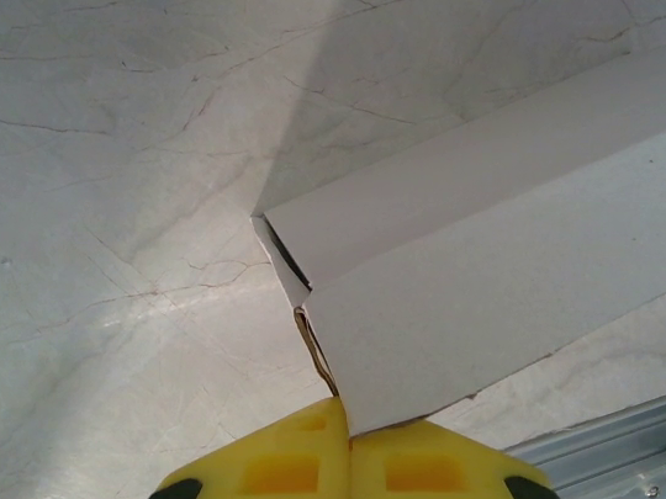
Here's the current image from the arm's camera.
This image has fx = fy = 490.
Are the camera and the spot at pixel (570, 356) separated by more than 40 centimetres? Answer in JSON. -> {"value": false}
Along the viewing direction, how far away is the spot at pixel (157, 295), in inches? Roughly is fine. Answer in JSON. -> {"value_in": 8}
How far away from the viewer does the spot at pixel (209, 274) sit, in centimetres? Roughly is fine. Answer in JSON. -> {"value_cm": 21}
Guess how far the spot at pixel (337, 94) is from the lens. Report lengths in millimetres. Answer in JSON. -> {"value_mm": 199}
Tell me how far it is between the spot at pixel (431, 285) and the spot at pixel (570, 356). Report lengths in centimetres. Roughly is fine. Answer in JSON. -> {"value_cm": 24}
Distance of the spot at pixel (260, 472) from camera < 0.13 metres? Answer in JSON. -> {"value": true}
